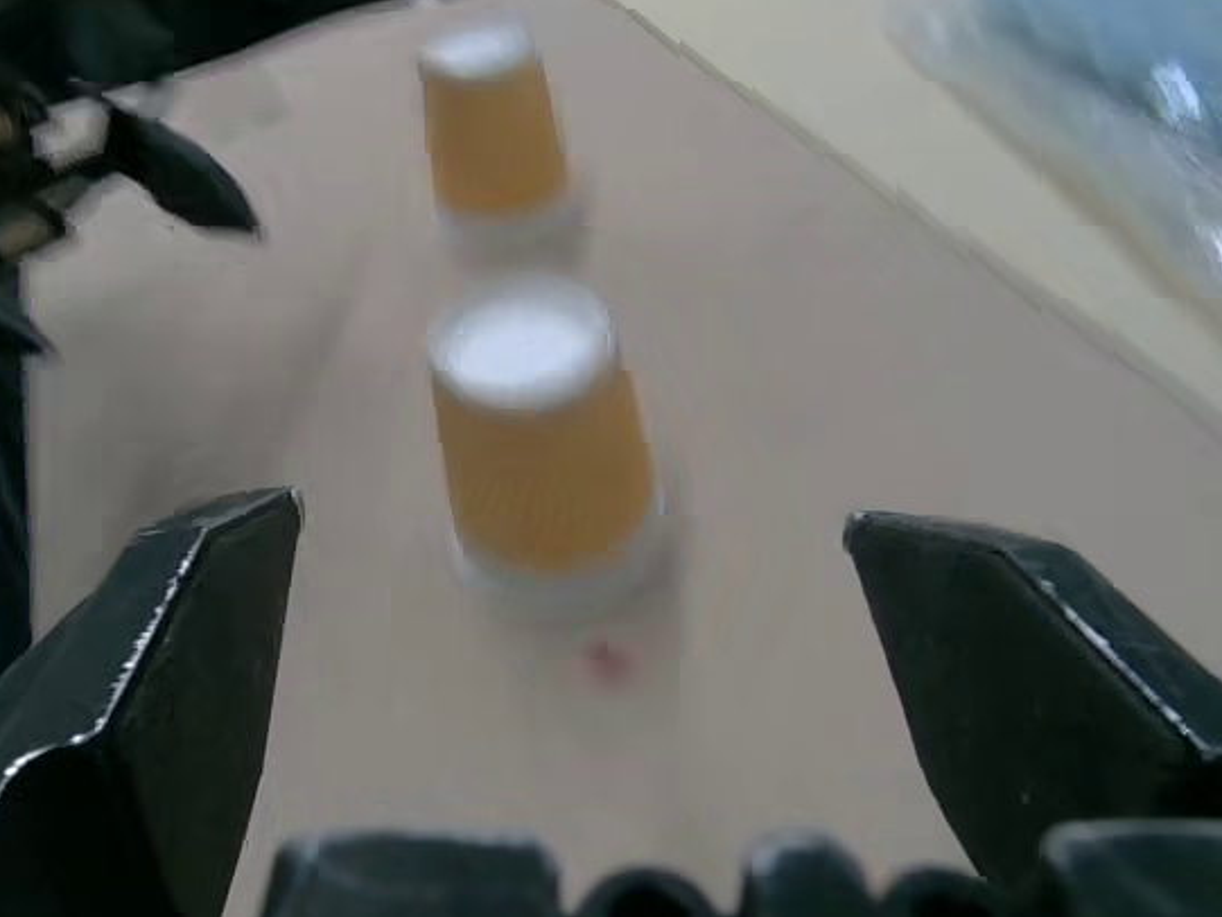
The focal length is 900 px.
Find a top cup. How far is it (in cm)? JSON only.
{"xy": [493, 129], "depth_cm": 36.6}
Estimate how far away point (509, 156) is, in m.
0.374
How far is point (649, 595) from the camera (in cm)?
27.5
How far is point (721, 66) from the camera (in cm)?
50.3
